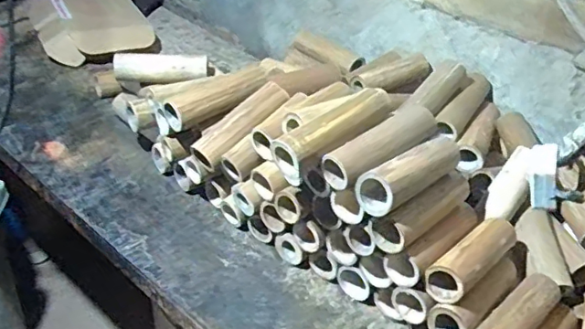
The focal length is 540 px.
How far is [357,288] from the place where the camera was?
81.1cm

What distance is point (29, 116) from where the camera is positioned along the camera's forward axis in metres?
1.100

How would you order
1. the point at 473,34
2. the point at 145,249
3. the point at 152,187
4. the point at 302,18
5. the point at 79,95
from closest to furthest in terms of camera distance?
the point at 145,249 < the point at 152,187 < the point at 473,34 < the point at 79,95 < the point at 302,18

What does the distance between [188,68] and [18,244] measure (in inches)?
30.51

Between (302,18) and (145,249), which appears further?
(302,18)

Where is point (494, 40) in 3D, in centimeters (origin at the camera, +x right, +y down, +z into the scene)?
(39.2, -24.1, 105.5)

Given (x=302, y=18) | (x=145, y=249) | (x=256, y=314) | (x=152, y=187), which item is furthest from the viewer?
(x=302, y=18)

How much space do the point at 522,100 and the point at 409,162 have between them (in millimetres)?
442

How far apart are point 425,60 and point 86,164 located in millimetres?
702

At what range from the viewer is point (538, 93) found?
3.305 feet

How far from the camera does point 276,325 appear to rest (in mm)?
758

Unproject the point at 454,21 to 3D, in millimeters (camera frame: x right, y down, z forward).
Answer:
(334, -295, 1117)

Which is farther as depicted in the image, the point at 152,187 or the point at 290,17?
the point at 290,17

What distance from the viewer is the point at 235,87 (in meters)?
0.917

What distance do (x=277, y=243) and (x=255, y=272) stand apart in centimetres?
5.7

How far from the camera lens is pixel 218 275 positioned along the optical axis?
32.55 inches

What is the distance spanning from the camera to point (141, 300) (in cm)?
148.4

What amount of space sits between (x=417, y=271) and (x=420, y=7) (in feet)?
2.187

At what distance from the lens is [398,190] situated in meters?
0.669

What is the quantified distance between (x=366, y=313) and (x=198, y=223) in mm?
315

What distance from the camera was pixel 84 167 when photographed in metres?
0.994

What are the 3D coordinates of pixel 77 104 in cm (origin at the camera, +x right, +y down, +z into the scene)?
(-46.7, -13.0, 117.6)

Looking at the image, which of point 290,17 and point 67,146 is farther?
point 290,17
